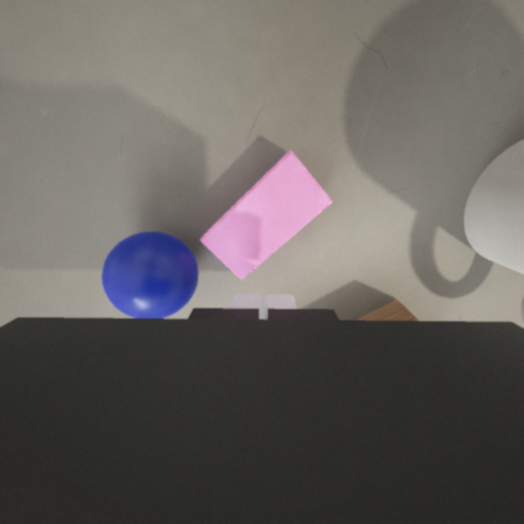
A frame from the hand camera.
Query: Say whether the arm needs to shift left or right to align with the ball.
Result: Left.
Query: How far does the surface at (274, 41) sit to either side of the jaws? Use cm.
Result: 0.4 cm right.
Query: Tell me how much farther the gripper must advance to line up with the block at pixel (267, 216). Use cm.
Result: ~1.4 cm.
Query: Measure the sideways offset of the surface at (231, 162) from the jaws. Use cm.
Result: 1.6 cm left.
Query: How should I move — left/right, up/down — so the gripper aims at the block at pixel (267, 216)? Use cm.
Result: 0.2 cm right and 4.0 cm up.
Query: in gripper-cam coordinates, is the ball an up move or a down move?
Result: Up.
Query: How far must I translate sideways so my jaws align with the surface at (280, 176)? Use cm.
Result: 0.7 cm right.
